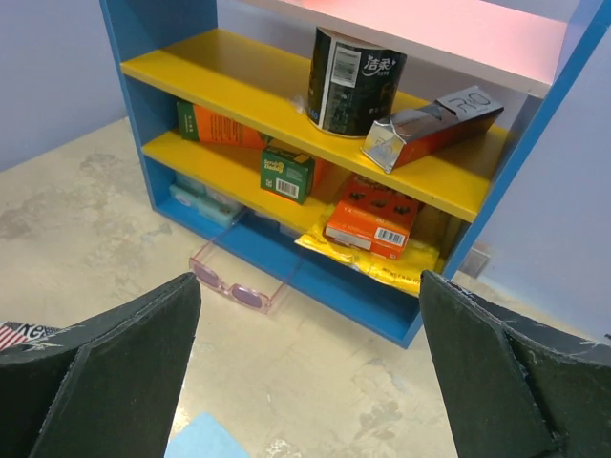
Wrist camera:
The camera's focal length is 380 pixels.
From the fingertips, how far forward (along the gripper axis) is the light blue cloth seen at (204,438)? 1.6 cm
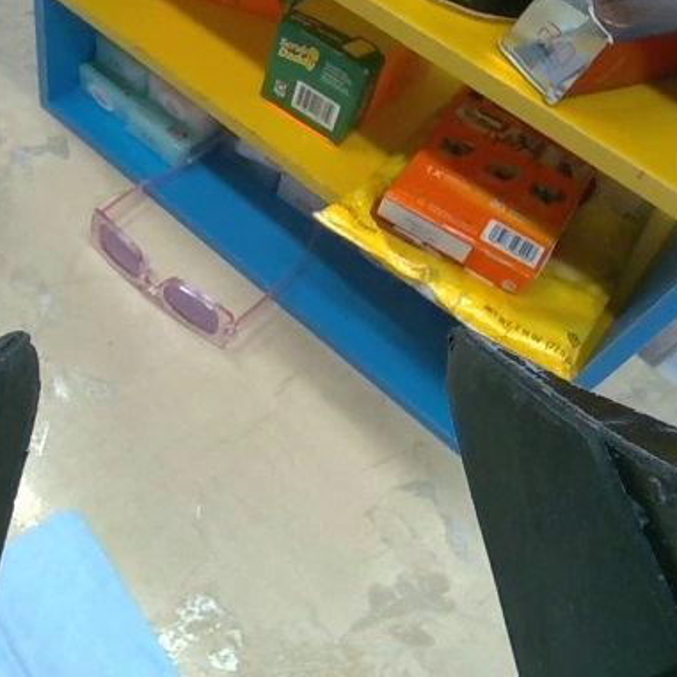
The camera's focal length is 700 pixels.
From the fingertips, how far forward (along the gripper axis) is the light blue cloth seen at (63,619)? 1.7 cm
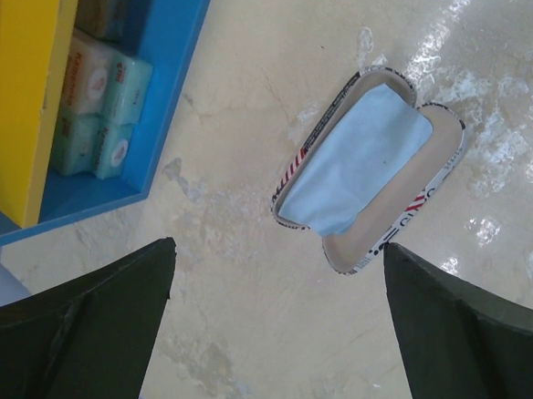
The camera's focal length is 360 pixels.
From the fingertips, how far forward (along the gripper axis) is the light blue cloth seen at (381,131)? 14.0 cm
